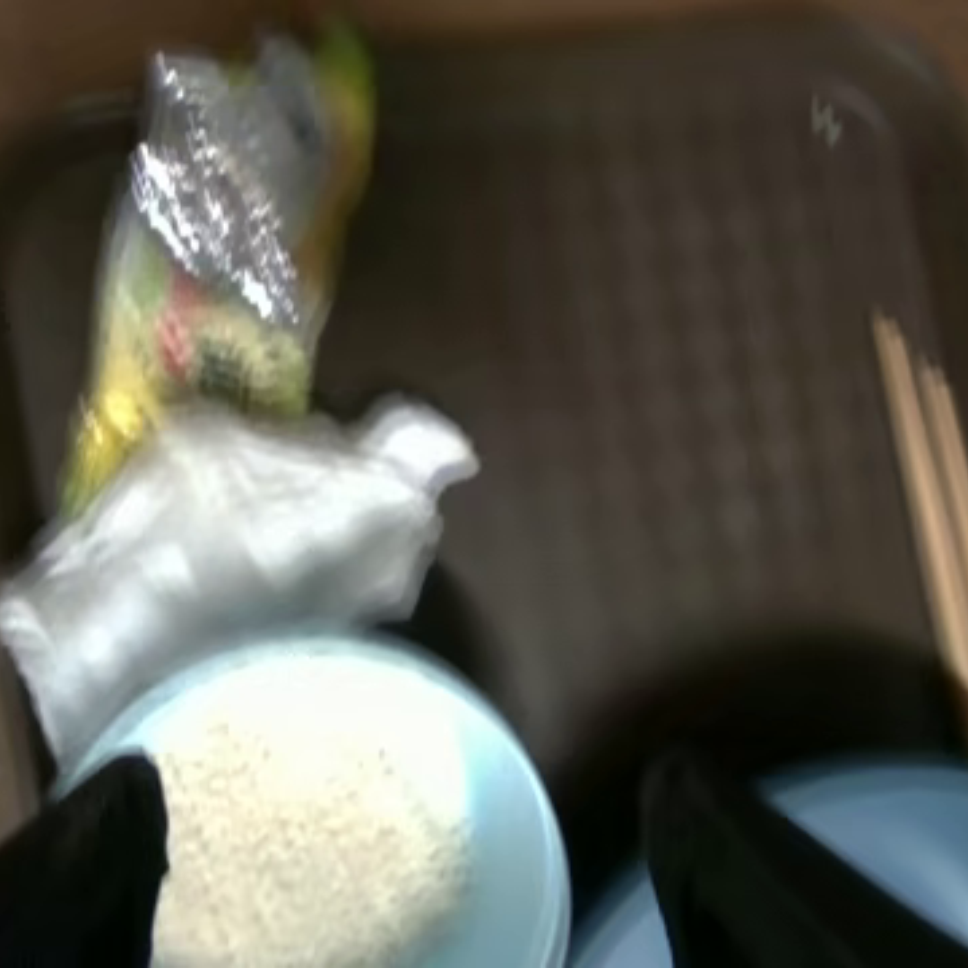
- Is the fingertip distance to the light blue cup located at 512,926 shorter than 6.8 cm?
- No
